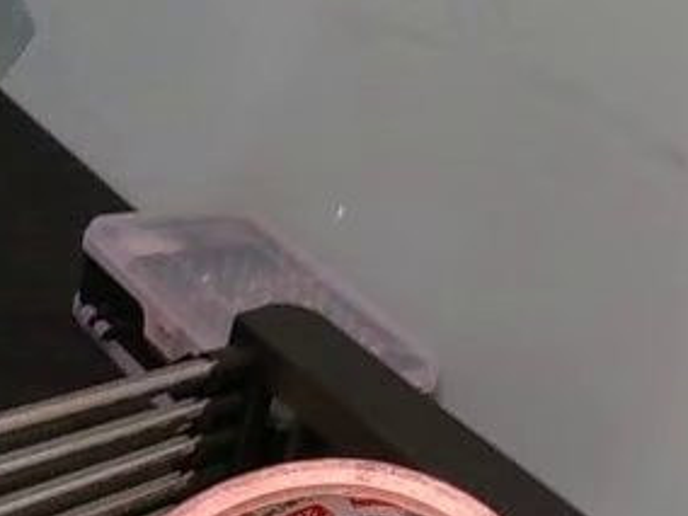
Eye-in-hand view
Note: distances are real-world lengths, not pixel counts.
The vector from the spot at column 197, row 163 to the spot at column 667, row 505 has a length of 33.3 centimetres.
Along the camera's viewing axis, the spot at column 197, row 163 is 56.6 centimetres out.
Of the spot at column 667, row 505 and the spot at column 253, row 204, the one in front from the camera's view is the spot at column 667, row 505.
